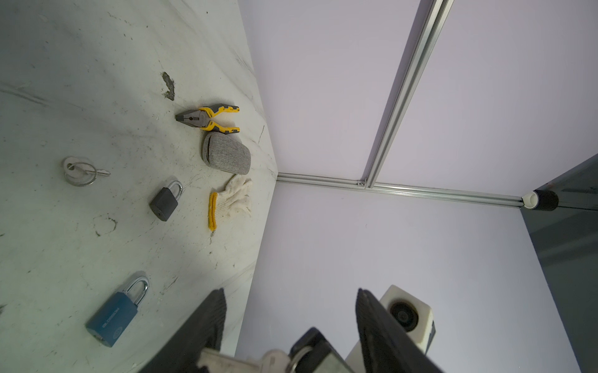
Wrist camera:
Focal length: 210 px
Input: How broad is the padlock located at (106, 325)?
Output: 33 millimetres
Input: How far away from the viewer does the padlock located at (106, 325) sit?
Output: 206 millimetres
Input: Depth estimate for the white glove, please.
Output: 441 millimetres
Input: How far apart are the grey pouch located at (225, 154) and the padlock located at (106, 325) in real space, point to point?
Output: 244 millimetres
